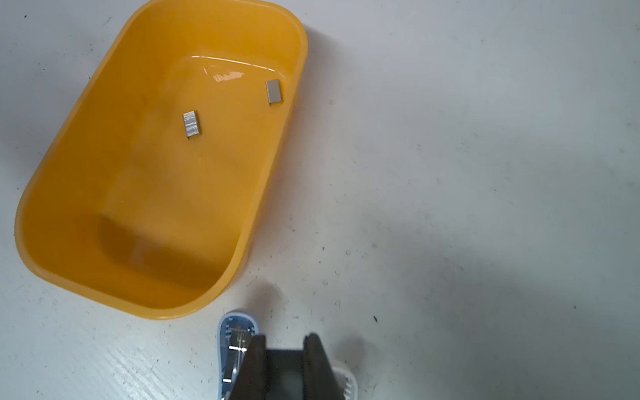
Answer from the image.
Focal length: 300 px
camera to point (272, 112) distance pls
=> 11.3 inches
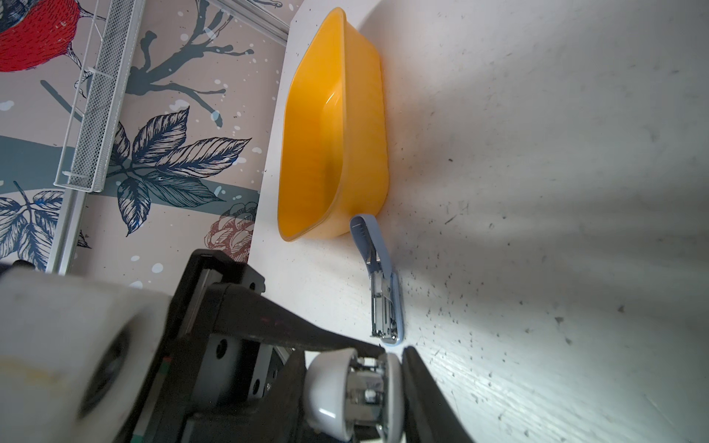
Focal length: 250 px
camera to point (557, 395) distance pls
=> 5.1 inches
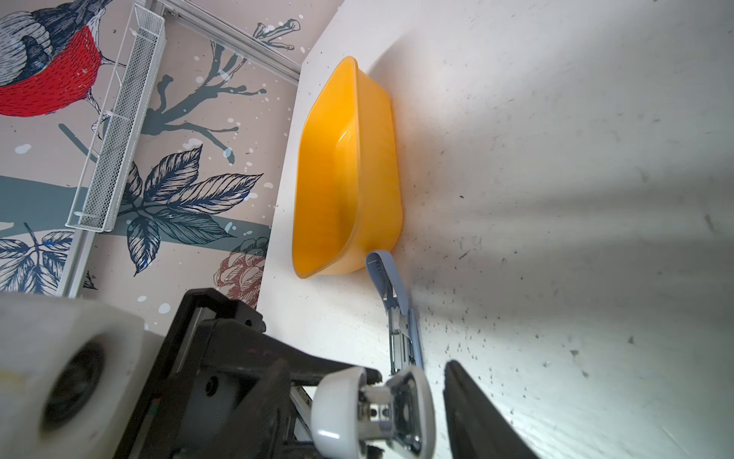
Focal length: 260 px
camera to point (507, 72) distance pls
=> 8.1 inches
